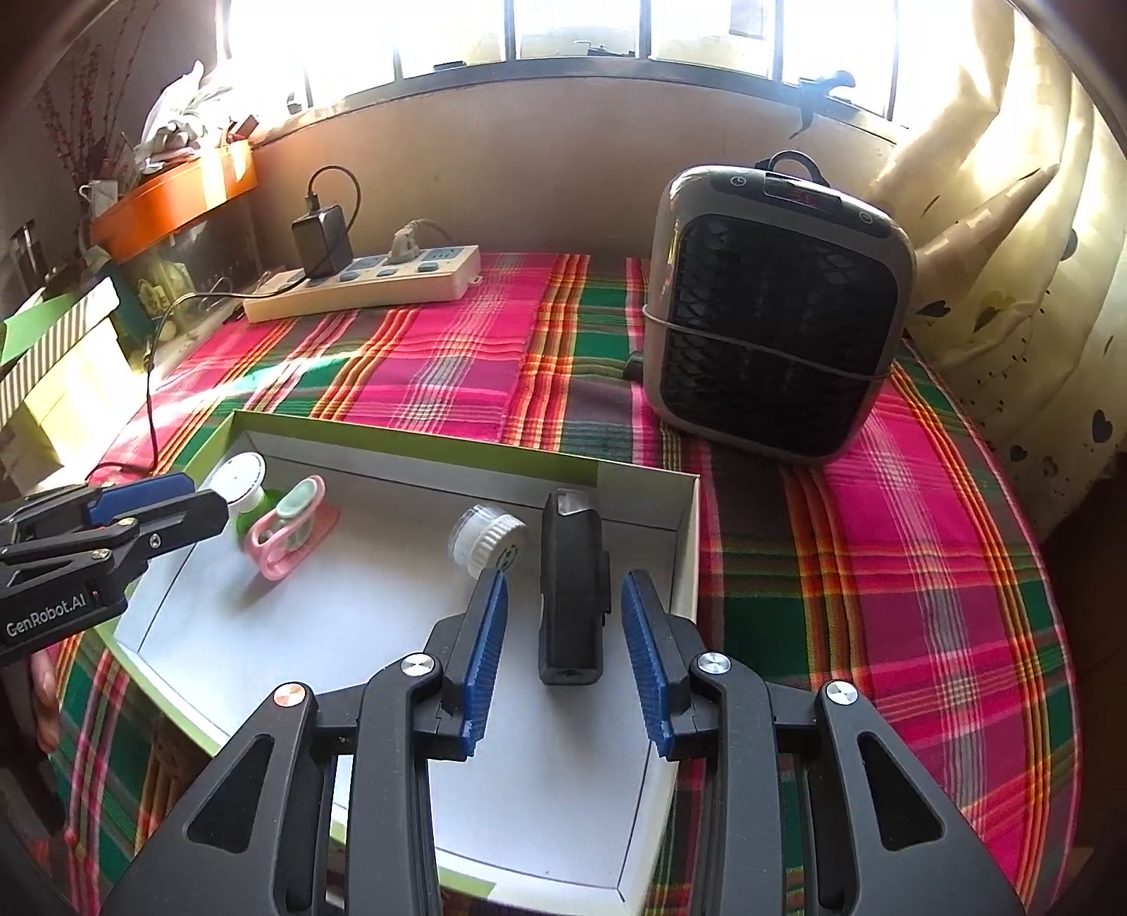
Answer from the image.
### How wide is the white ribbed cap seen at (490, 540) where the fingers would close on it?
2.5 cm

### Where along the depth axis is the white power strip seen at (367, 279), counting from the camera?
32.7 cm

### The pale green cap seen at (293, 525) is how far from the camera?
15.9 cm

